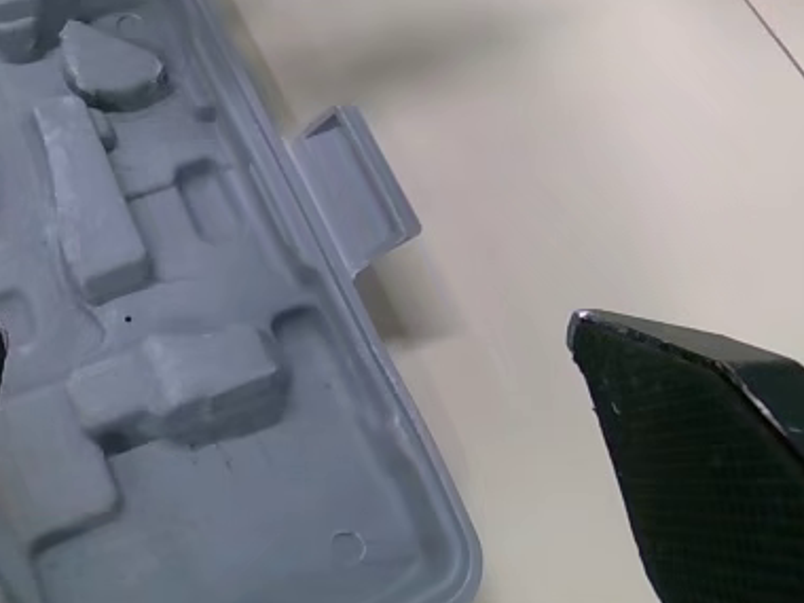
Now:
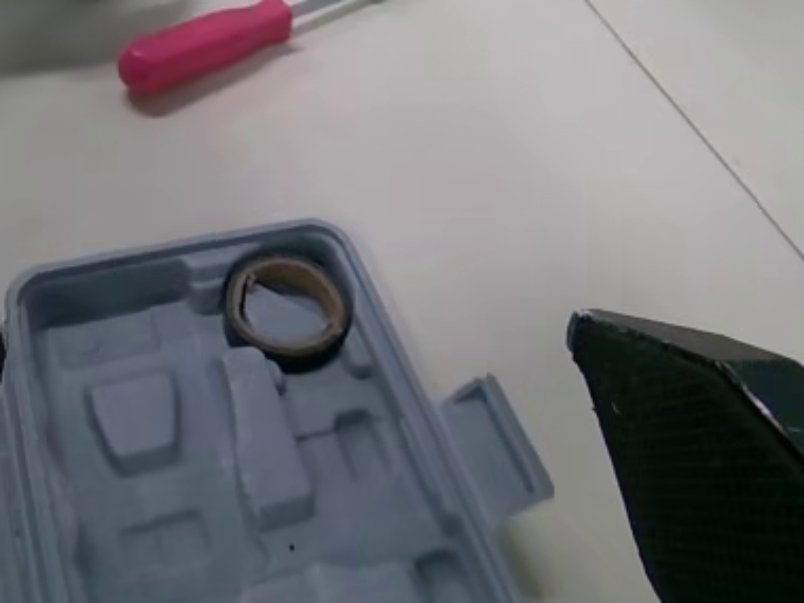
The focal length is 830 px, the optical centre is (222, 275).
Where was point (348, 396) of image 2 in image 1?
[189, 143]
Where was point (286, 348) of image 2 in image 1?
[113, 94]
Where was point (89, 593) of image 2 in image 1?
out of view
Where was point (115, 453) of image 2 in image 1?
out of view
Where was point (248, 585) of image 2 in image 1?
[80, 365]
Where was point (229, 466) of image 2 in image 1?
[53, 236]
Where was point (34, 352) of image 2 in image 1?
out of view
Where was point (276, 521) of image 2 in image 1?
[108, 292]
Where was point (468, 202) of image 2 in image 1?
out of view
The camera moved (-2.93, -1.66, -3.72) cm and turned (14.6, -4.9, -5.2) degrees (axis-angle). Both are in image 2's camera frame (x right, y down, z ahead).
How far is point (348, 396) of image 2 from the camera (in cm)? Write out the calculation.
Same point in image 1: (189, 143)
Lens distortion: small
Without the rotation = (189, 143) rotated by (-14.6, 4.9, 5.2) degrees = (263, 356)
Parallax in x = 263 − 348 = -85 px
Pixels from centre = 263 − 222 = 41 px
Depth = (focal length × move right − pixels from centre × move ahead) ÷ parallax = (830 × (-2.93) − 41 × (-3.72)) ÷ (-85) = (-2431.9 − (-152.52)) ÷ (-85) = -2279.38 ÷ (-85) = 26.8 cm
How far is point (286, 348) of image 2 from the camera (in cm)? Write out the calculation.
Same point in image 1: (113, 94)
Lens distortion: small
Without the rotation = (113, 94) rotated by (-14.6, 4.9, 5.2) degrees = (193, 303)
Parallax in x = 193 − 286 = -93 px
Pixels from centre = 193 − 222 = -29 px
Depth = (focal length × move right − pixels from centre × move ahead) ÷ parallax = (830 × (-2.93) − (-29) × (-3.72)) ÷ (-93) = (-2431.9 − 107.88) ÷ (-93) = -2539.78 ÷ (-93) = 27.3 cm
